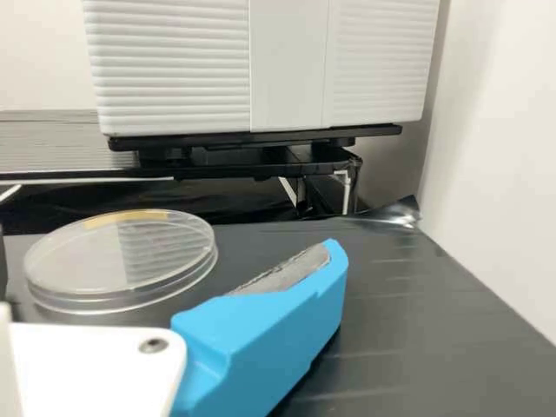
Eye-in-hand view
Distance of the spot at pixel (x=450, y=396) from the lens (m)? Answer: 0.128 m.
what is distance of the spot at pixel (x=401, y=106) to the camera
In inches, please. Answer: 15.5 in.
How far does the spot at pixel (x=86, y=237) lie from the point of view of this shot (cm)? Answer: 22.4 cm.
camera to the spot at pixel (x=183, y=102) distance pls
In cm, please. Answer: 33.5 cm.
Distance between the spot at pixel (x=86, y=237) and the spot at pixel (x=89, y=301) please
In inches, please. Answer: 2.4 in.
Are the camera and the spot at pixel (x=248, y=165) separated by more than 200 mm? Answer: Yes.
